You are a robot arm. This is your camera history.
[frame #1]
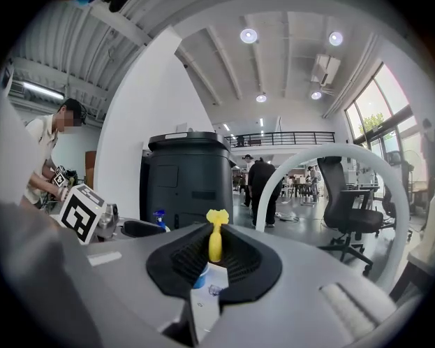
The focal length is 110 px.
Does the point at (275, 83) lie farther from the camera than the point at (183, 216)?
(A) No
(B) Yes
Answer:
B
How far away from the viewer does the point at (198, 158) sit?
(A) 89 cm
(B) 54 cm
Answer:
B
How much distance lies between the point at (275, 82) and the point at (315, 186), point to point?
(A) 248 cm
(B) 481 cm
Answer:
B
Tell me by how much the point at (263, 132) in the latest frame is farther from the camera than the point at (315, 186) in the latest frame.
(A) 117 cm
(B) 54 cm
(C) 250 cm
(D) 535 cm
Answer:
C
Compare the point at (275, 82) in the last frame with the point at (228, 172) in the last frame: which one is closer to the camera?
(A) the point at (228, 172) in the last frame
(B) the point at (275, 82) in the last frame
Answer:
A
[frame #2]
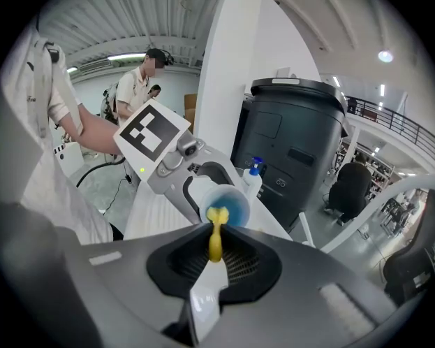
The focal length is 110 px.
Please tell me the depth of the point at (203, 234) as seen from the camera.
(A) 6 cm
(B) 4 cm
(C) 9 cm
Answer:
C
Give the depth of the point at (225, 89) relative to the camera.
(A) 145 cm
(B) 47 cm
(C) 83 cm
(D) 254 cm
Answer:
B
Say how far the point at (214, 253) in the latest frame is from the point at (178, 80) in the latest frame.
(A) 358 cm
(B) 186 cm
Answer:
A
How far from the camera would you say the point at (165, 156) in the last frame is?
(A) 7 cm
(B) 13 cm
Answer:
B
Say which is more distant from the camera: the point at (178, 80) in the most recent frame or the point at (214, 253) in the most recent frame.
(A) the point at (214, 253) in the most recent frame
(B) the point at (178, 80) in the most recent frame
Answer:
B
